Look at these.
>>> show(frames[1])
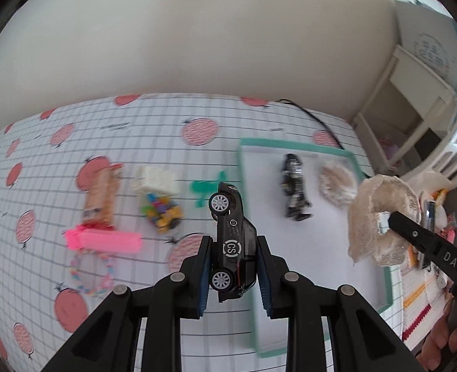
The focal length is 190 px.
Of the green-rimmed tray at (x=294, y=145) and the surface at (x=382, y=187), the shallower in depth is the surface at (x=382, y=187).
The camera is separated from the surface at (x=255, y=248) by ten centimetres.
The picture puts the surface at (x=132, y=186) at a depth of twenty-five centimetres.
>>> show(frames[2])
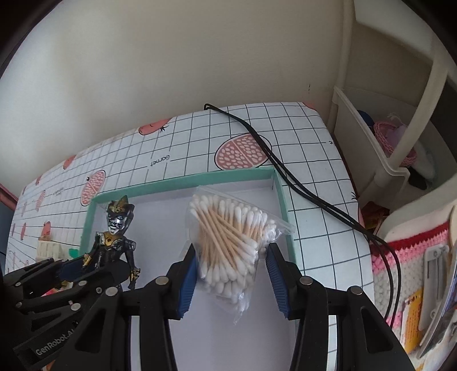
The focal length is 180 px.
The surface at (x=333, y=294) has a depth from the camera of seven centimetres.
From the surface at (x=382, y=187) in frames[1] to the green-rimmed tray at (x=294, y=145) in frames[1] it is eighteen centimetres.
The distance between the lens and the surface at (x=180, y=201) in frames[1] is twenty-five centimetres.
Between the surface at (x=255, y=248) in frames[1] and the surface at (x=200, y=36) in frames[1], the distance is forty-four centimetres.
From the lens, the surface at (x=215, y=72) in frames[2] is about twenty-six centimetres away.
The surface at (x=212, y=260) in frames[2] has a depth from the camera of eleven centimetres.
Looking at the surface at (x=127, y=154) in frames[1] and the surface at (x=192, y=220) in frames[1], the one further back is the surface at (x=127, y=154) in frames[1].
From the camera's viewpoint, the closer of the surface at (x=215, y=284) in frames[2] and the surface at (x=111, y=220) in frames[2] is the surface at (x=215, y=284) in frames[2].
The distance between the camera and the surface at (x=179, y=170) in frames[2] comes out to twenty-one centimetres.
